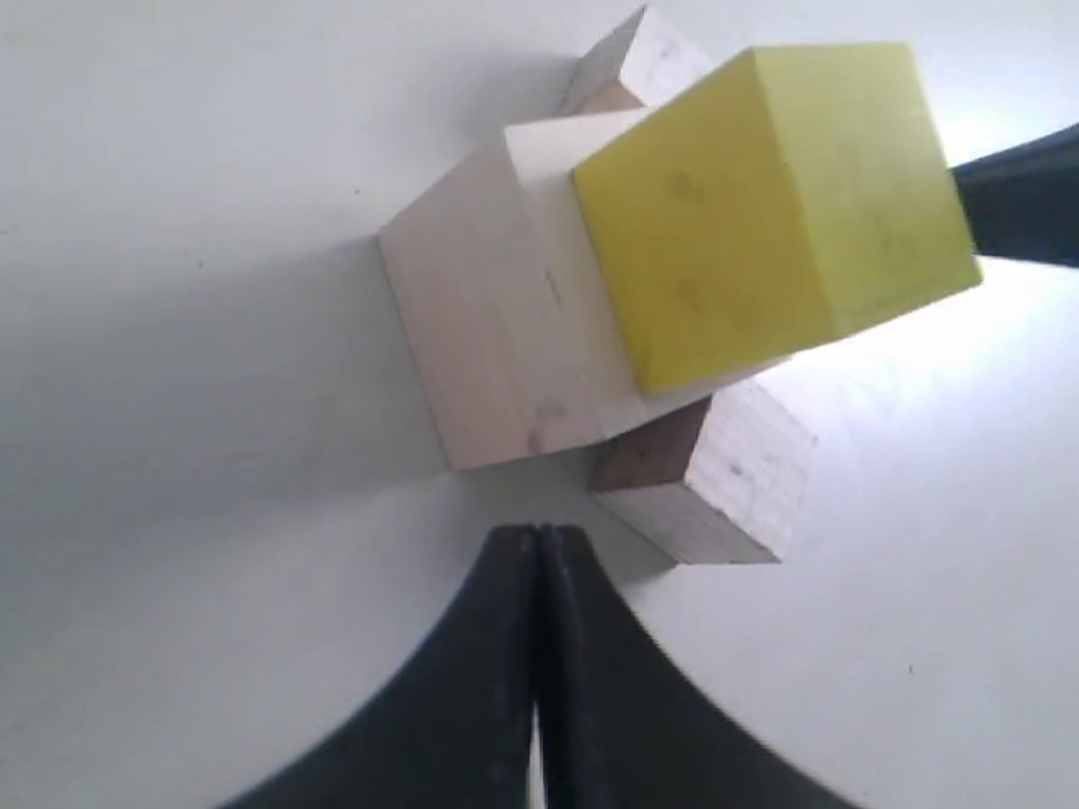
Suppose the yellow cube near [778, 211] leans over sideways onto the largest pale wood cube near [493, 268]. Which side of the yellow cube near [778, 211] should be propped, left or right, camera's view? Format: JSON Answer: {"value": "left"}
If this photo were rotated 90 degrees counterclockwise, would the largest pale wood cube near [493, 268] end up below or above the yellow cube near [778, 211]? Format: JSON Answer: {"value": "below"}
